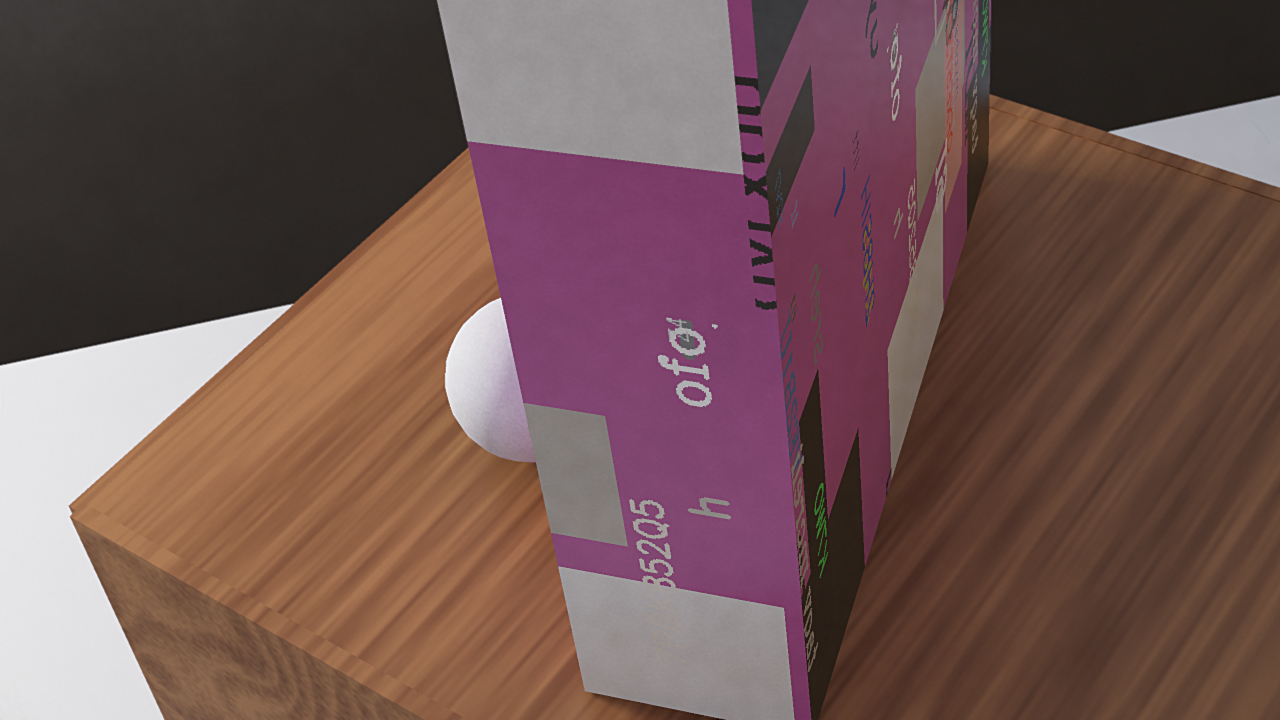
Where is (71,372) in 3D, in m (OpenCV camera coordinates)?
(-0.283, 0.006, 1.008)

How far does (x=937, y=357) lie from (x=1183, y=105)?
85.4 centimetres

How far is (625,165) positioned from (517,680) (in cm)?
16.8

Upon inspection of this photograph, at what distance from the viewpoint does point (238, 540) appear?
51.3 centimetres

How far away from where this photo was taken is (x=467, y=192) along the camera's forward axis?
1.974 ft

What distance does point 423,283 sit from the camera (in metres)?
0.575

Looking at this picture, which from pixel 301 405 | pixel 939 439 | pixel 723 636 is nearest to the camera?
pixel 723 636

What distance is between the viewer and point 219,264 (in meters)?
1.259

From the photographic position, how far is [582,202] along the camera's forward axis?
0.356 m

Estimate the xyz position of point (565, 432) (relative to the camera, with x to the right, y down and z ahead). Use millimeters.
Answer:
(-15, 14, 402)

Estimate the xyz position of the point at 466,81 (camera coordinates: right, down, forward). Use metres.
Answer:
(-0.029, -0.047, 0.344)

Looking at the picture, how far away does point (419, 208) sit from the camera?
0.599 metres

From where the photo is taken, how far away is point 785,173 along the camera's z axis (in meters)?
0.351

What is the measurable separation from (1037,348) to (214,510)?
0.218 m

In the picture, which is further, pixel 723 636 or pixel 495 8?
pixel 723 636

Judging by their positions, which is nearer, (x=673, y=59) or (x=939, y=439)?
(x=673, y=59)

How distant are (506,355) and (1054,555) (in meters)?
0.140

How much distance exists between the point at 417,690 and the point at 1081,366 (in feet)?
0.621

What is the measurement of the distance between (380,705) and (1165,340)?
0.222 meters

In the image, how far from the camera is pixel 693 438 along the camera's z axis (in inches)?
15.42

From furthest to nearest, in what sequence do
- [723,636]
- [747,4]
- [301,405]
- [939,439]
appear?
[301,405] > [939,439] > [723,636] > [747,4]

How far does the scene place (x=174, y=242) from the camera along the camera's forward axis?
1.241 metres
